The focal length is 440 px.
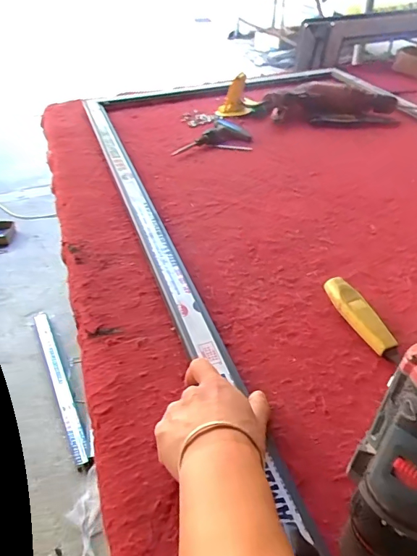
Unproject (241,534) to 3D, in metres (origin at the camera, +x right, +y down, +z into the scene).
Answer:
(0.017, 0.129, 0.221)

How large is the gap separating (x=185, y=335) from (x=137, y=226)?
23.7cm

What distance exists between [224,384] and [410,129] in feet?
2.560

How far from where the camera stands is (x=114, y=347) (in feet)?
1.618

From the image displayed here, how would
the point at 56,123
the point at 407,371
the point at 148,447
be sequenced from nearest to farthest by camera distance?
the point at 407,371, the point at 148,447, the point at 56,123

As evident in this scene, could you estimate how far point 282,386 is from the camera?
0.443 metres

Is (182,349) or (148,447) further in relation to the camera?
(182,349)

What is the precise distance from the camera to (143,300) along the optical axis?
1.807ft

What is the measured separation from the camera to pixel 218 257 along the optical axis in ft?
2.010

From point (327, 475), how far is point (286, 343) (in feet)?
0.491

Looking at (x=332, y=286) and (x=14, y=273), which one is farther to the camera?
(x=14, y=273)

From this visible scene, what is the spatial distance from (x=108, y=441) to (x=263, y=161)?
1.980 ft

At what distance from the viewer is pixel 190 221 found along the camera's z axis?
689 mm

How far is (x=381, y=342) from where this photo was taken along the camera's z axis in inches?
18.34

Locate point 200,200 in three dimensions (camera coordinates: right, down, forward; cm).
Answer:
(-1.3, -13.0, 73.1)

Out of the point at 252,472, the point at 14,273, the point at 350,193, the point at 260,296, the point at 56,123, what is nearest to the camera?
the point at 252,472

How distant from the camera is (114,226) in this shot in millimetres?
680

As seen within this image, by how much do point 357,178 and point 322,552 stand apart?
24.58 inches

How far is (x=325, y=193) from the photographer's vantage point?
74.4 cm

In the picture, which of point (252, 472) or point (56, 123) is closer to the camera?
point (252, 472)

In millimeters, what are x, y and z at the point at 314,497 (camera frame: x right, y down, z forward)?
(87, 179, 358)

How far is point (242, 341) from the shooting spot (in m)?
0.493

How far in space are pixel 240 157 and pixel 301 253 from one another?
1.058ft
